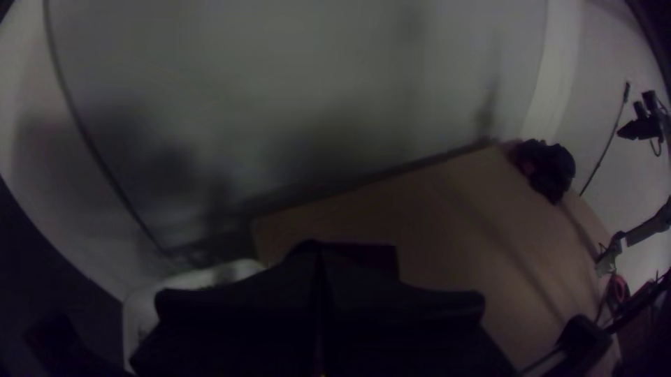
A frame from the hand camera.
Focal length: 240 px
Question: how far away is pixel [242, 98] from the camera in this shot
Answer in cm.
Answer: 52.2 centimeters.

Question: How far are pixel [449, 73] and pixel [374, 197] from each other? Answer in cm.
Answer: 49.6 centimeters.

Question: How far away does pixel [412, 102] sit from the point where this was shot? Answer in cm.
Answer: 68.3 centimeters.

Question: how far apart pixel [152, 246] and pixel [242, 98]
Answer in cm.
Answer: 64.2 centimeters.

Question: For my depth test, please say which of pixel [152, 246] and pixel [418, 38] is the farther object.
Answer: Pixel [152, 246].

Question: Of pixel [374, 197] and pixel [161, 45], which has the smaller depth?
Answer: Pixel [161, 45].

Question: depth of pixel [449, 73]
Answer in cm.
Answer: 64.3 centimeters.

